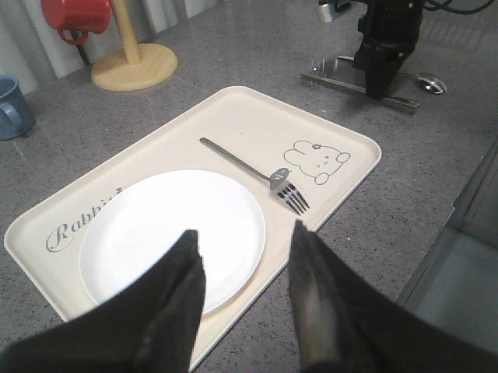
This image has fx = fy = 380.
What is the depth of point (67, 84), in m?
0.658
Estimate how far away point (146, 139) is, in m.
0.515
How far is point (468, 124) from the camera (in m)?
0.509
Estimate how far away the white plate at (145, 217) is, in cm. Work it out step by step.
Physical size ≈ 18.1 cm
Edge pixels: (86, 231), (263, 247)
Size in the image = sqrt((263 - 86)^2 + (247 - 231)^2) = 178 px
Distance from the camera = focal length * physical size / size in the image = 380 * 18.1 / 178 = 38.6 cm
